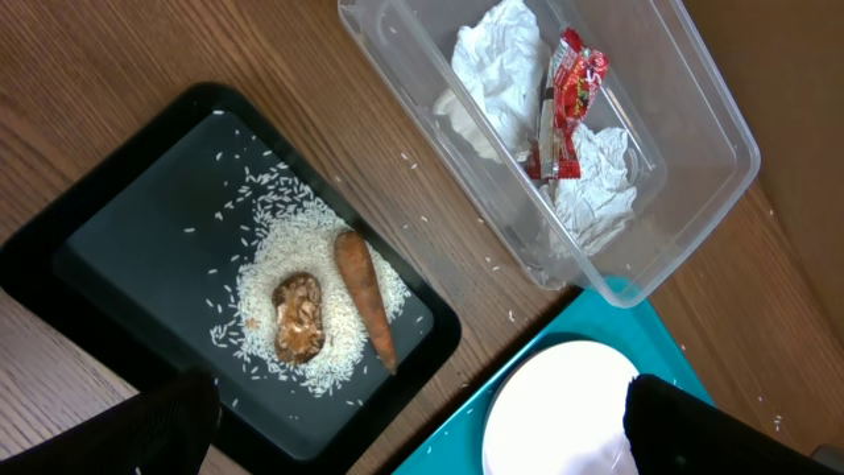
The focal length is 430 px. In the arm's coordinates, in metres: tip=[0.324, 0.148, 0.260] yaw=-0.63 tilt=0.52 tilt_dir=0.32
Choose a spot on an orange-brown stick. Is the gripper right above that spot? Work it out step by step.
Orange-brown stick: at (352, 257)
Where the gripper would land: (319, 269)
Error right in the picture ≈ 0.022 m
Error up in the picture ≈ 0.011 m
Picture right, in the arm's axes = (cos(yaw), sin(yaw)) = (cos(-0.63), sin(-0.63)) = (0.808, -0.589)
Picture up, in the arm's axes = (-sin(yaw), cos(yaw)) = (0.589, 0.808)
Move = error right × picture right + error up × picture up = 0.022 × (0.808, -0.589) + 0.011 × (0.589, 0.808) = (0.024, -0.004) m
New position = tip + move = (0.324, 0.148) + (0.024, -0.004) = (0.348, 0.144) m
Length of the move = √(0.024² + (-0.004)²) = 0.024 m
Lined up (within 0.02 m)? 0.024 ≥ 0.02, so no
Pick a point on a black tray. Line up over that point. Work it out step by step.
Black tray: at (103, 265)
Where the gripper would land: (319, 269)
Error right in the picture ≈ -0.149 m
Error up in the picture ≈ 0.005 m
Picture right, in the arm's axes = (cos(yaw), sin(yaw)) = (cos(-0.63), sin(-0.63)) = (0.808, -0.589)
Picture up, in the arm's axes = (-sin(yaw), cos(yaw)) = (0.589, 0.808)
Move = error right × picture right + error up × picture up = -0.149 × (0.808, -0.589) + 0.005 × (0.589, 0.808) = (-0.117, 0.092) m
New position = tip + move = (0.324, 0.148) + (-0.117, 0.092) = (0.207, 0.240) m
Length of the move = √((-0.117)² + 0.092²) = 0.149 m
Already lined up (within 0.02 m)? 0.149 ≥ 0.02, so no
